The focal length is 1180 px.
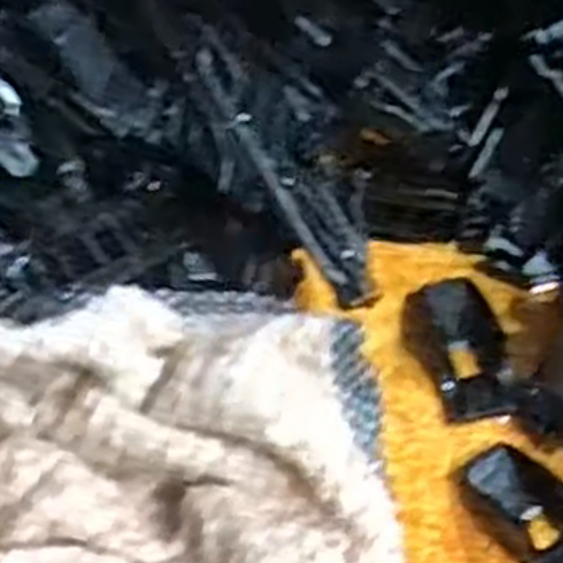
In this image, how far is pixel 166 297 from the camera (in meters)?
0.303

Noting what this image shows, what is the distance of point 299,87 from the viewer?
0.304 meters

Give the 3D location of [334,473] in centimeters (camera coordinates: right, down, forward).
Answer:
(1.2, 4.4, 27.0)

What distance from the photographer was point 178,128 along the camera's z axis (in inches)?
11.60

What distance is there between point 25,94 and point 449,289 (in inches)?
4.78

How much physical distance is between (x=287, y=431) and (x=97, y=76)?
0.305 feet

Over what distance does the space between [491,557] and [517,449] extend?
0.100ft

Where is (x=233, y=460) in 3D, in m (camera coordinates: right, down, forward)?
(-0.011, 0.043, 0.280)

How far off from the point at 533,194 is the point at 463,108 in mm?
31

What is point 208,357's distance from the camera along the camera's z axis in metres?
0.279

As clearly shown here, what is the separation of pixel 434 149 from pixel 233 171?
0.212ft

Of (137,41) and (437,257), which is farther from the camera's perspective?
(437,257)

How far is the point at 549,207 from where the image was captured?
1.034 ft

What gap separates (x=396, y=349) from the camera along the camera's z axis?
32.1 centimetres

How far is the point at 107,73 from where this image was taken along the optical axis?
0.929ft

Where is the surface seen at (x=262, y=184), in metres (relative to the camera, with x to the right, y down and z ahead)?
(-0.004, -0.023, 0.291)

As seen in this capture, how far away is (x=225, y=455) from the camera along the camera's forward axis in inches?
11.03

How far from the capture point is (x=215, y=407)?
0.276 metres

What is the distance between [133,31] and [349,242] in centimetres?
7.3
